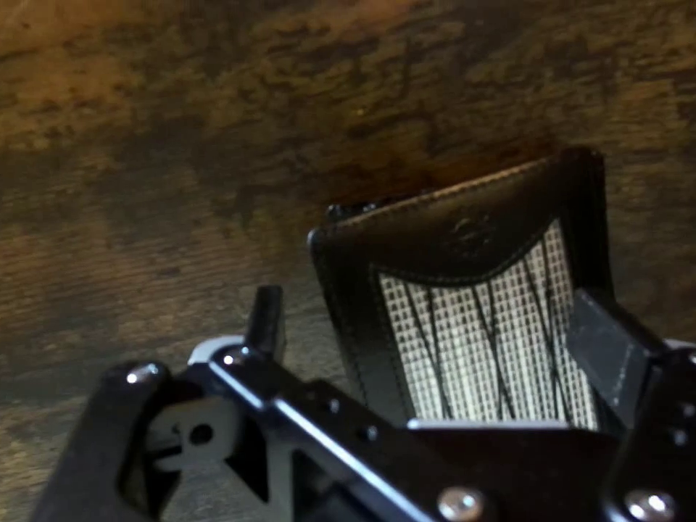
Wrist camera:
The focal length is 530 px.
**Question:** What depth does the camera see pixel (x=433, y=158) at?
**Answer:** 173 mm

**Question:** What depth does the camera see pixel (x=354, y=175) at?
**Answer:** 172 mm

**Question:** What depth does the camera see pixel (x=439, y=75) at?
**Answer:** 165 mm

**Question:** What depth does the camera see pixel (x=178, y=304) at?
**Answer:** 182 mm

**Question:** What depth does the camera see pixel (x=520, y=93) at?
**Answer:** 168 mm

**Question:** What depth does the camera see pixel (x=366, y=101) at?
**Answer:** 166 mm

